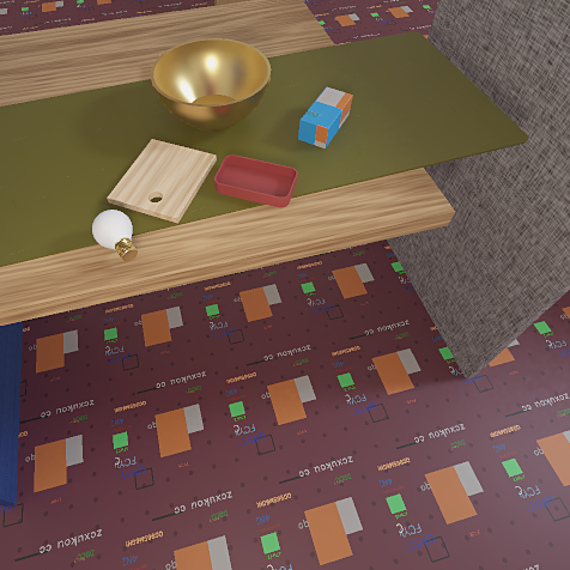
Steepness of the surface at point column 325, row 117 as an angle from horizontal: 1°
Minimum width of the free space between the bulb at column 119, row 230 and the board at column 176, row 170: 25 millimetres
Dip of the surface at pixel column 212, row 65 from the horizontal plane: 61°
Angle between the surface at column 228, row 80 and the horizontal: 51°
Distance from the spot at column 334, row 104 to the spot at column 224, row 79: 152 millimetres
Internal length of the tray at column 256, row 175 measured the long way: 82 millimetres
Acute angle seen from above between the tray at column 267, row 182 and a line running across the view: 16°
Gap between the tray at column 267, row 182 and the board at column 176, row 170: 14 millimetres
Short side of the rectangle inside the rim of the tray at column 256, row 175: 46 millimetres
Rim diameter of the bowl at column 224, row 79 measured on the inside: 134 millimetres
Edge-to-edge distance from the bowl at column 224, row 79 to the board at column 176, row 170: 27 millimetres
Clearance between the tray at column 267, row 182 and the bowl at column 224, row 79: 38 millimetres
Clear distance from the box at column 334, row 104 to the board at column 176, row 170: 104 millimetres
